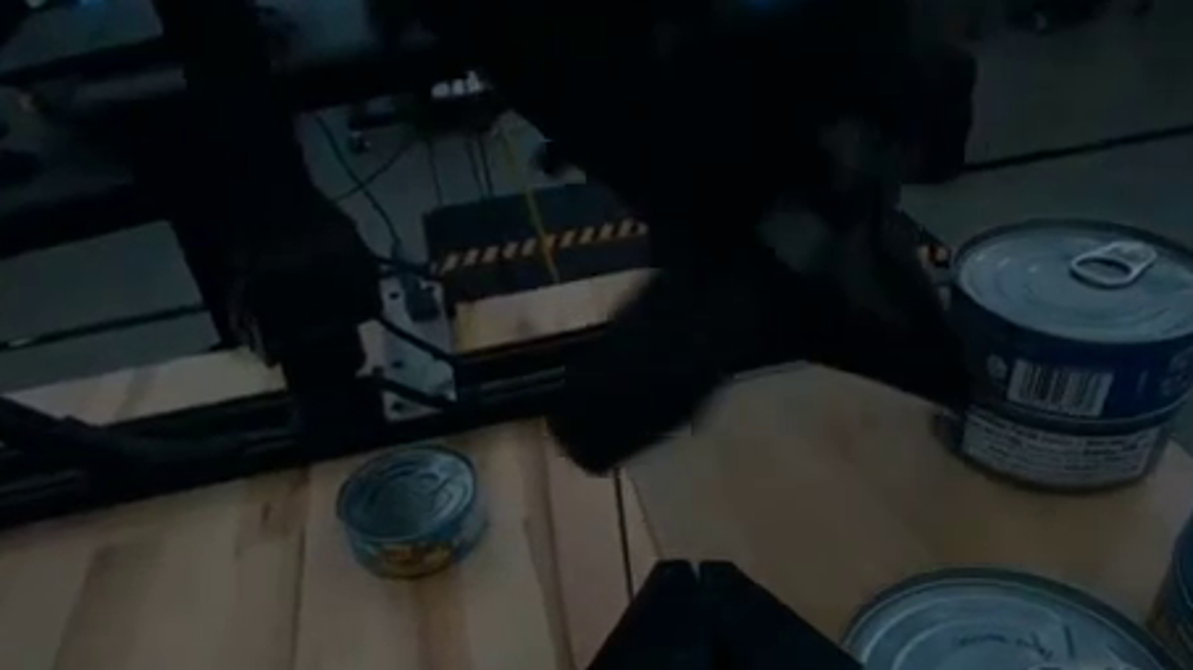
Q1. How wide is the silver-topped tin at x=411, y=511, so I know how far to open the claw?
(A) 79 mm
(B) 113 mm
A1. A

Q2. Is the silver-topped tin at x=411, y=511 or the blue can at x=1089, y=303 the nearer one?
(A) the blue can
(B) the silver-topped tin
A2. A

